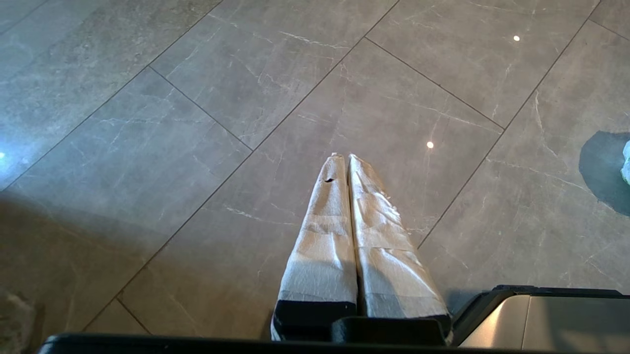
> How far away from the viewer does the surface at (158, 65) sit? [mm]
Looks like 820 mm.
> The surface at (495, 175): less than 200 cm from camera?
Yes
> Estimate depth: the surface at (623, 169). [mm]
Maybe 698 mm.
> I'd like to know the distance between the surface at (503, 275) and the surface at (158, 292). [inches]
About 27.9 in apart.
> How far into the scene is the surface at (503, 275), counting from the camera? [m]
Estimated at 0.649 m.
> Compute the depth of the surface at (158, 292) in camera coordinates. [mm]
It's 652 mm away.
